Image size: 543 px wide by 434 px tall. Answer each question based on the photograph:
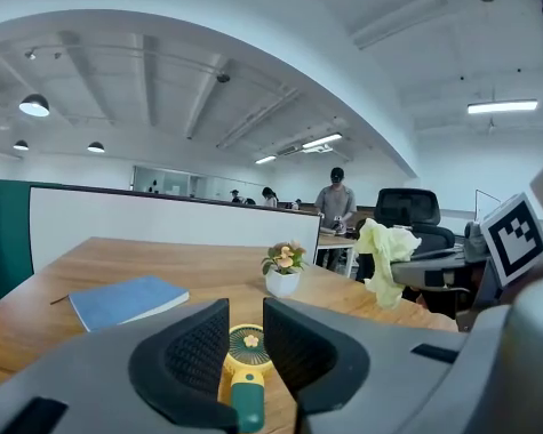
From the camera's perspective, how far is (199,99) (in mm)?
3434

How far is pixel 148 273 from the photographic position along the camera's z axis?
1.309ft

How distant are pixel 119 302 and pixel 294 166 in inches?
229.40

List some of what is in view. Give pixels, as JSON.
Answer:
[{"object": "handle", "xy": [247, 407]}]

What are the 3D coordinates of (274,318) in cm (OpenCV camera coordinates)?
(0.3, 6.1, 9.6)

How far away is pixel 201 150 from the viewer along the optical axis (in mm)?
4896

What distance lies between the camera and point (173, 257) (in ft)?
1.87

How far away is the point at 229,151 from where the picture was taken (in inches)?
207.76

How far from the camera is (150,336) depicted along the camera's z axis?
0.177 ft

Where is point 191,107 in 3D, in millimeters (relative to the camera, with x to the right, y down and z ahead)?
(-2042, -2944, 3840)

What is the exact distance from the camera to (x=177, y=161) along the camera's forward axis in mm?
4607

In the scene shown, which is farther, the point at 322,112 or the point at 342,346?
the point at 322,112

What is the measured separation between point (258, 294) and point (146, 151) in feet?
18.12

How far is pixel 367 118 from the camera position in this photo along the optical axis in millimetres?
1927

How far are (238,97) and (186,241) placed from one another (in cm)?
401.1

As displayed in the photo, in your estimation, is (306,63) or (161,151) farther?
(161,151)

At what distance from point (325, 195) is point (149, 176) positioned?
4.69 metres

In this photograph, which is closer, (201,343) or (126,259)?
(201,343)
